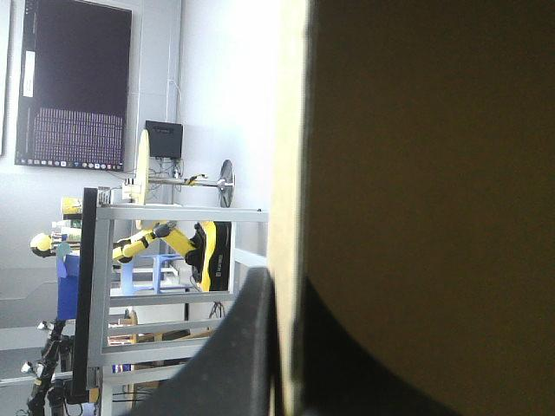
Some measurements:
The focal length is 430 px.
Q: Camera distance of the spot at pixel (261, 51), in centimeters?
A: 321
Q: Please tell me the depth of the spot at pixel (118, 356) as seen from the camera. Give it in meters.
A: 2.17
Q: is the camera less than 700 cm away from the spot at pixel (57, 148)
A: yes
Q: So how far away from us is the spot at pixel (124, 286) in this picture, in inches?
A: 178
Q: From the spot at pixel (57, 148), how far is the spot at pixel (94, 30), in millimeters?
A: 1433
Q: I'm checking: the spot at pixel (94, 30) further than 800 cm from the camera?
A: no
